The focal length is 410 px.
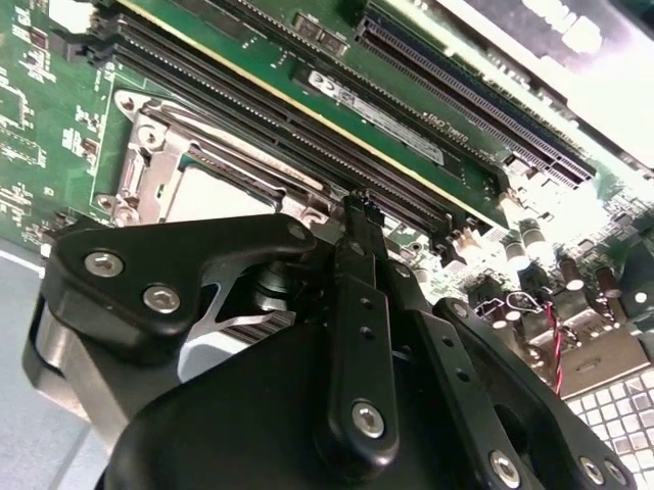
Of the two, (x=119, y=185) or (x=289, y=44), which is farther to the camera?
(x=119, y=185)

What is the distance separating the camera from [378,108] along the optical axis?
124 mm

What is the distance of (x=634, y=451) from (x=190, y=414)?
16.2 centimetres

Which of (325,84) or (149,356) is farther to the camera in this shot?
(325,84)

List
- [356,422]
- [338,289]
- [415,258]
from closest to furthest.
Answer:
[356,422]
[338,289]
[415,258]

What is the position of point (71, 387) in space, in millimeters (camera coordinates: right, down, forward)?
(-48, 27, 76)

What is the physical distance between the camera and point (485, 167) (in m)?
0.140

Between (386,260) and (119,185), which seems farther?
(119,185)

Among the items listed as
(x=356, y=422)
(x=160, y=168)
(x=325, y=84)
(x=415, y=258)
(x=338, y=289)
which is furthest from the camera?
(x=415, y=258)

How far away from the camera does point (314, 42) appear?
12.4 cm

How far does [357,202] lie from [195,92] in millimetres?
68

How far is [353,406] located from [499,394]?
5.1cm

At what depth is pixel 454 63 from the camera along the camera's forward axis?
0.393 ft

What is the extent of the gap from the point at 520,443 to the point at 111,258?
92 mm

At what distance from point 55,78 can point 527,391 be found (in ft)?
0.591

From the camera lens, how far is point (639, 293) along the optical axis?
16.1cm

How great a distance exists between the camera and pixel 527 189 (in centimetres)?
14.8

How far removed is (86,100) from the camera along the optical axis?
14.9 centimetres

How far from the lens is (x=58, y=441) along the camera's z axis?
0.174 metres

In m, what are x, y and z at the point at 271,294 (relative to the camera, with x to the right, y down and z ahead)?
(-0.015, 0.014, 0.108)

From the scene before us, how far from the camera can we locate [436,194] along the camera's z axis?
151 mm

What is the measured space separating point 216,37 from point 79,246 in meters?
0.063

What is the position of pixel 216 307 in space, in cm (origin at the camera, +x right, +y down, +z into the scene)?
(-2.6, 1.5, 9.6)
